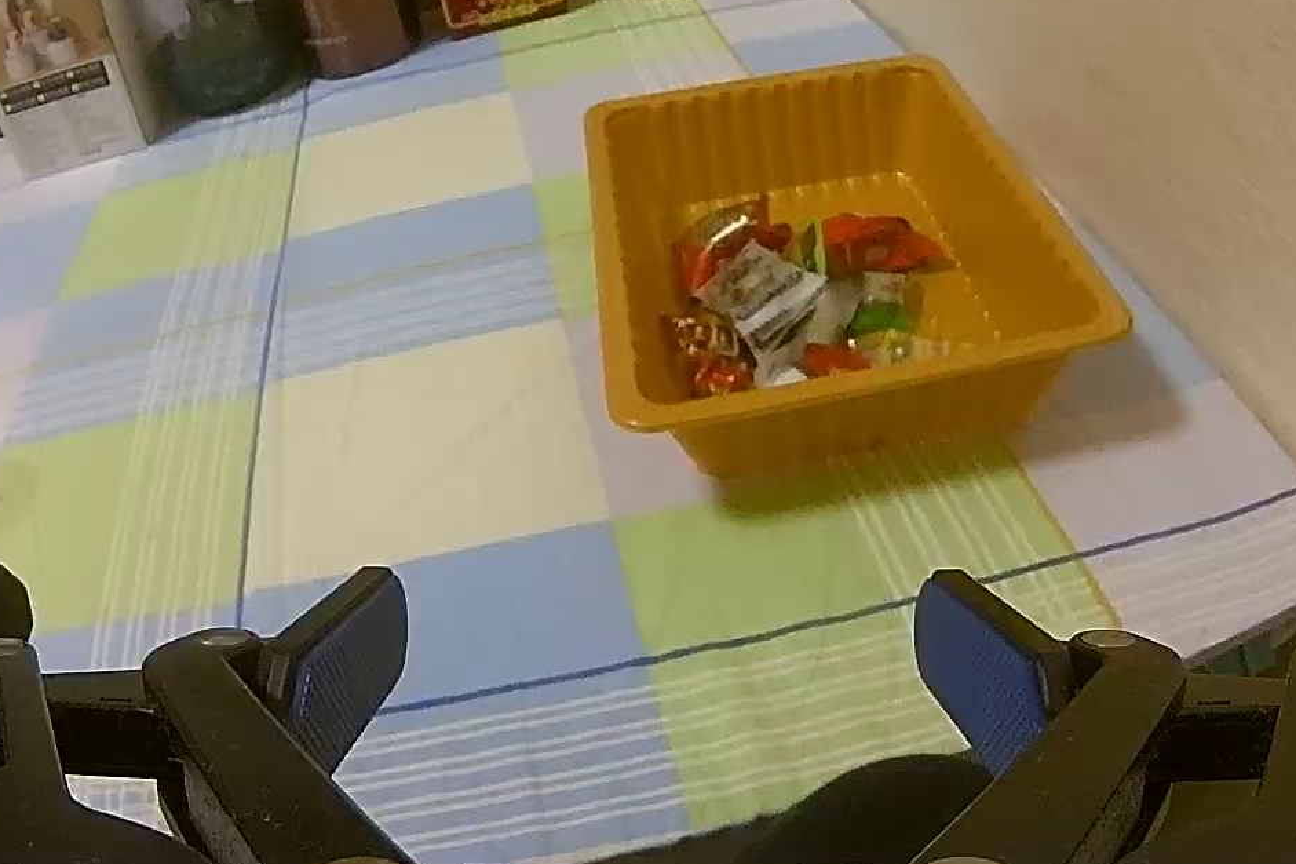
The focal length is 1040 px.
After a quarter turn to the right, which edge would the white box @ column 47, row 22 be closer to, the bottom or top?
Top.
Would the white box @ column 47, row 22 be in the half of this photo touching the neighbouring image if the neighbour went on the left?
Yes.
